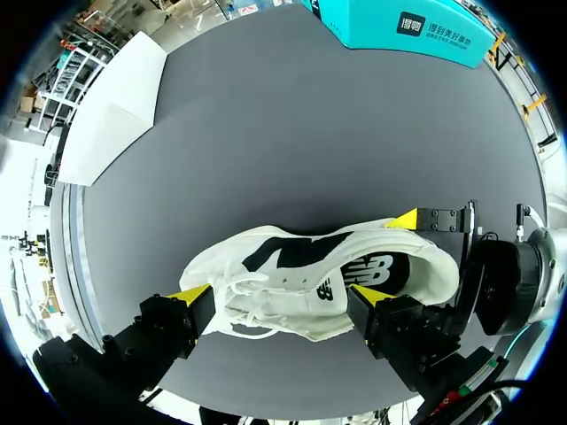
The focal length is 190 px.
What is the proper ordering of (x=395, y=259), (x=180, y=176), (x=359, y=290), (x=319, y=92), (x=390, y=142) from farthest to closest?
(x=180, y=176) > (x=319, y=92) > (x=390, y=142) > (x=395, y=259) > (x=359, y=290)

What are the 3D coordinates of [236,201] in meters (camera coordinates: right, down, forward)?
(-0.059, -0.021, 0.243)

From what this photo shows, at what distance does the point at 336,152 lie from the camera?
0.219 meters

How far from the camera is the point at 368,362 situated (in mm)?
197

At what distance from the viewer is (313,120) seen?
225 mm

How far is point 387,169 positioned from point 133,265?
0.481 m

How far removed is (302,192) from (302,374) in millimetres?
277

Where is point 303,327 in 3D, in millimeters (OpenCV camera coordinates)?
(17, 88, 131)

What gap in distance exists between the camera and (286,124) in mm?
233

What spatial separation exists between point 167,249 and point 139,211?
110mm

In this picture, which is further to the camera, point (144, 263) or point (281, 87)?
point (144, 263)

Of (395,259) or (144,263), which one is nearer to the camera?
(395,259)

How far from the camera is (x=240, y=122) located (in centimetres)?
24.7

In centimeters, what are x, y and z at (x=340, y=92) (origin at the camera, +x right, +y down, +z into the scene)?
(8.5, -18.1, 21.8)

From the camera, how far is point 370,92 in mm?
208

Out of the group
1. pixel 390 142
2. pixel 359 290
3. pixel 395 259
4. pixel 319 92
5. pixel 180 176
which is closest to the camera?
pixel 359 290

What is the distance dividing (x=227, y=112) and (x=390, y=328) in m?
0.314

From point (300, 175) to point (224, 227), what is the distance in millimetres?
121

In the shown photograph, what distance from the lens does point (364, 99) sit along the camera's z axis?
0.691 ft

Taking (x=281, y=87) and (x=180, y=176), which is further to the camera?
(x=180, y=176)

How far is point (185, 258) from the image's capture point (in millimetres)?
259

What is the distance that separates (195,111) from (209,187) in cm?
15.4

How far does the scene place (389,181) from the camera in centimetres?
20.4
